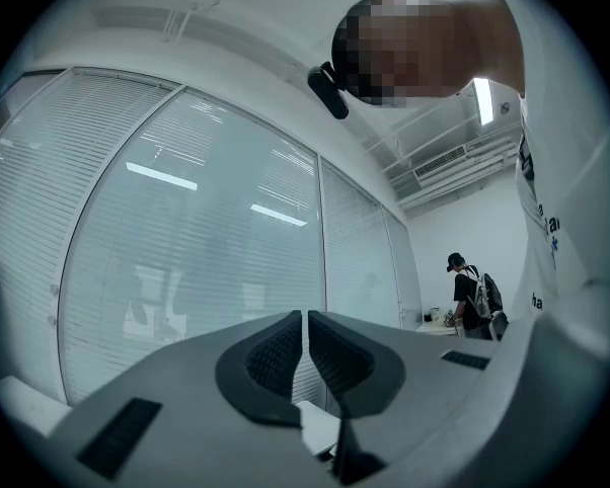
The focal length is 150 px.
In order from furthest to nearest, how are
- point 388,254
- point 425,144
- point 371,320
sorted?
point 425,144 → point 388,254 → point 371,320

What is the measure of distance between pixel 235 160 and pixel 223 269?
504 mm

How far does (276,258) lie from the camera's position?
64.0 centimetres

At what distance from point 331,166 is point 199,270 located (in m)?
1.176

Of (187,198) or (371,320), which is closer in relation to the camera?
(187,198)

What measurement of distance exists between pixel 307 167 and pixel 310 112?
87.3 centimetres

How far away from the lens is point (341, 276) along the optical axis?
0.864 m

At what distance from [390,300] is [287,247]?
108.5cm

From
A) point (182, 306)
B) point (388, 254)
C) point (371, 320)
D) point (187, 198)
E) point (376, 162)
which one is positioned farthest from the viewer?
point (376, 162)

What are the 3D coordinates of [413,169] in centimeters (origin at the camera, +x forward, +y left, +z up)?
(180.3, -158.1, 106.0)

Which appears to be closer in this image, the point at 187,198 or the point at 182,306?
the point at 182,306

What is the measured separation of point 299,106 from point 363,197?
3.577ft

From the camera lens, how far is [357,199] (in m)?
1.274

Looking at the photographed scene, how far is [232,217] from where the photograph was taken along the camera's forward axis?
0.562 m

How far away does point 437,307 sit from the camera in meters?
1.695

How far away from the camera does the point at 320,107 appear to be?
1.492 m

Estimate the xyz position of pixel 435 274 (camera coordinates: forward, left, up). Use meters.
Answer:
(1.841, -1.901, -0.468)

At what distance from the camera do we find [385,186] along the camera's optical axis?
2.073 meters

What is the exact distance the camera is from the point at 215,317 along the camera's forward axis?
434 mm

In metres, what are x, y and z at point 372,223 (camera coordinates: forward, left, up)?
(1.349, -0.627, 0.190)

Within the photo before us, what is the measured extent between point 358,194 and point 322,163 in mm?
461

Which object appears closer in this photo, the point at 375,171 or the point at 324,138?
the point at 324,138

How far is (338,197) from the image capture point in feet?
3.554
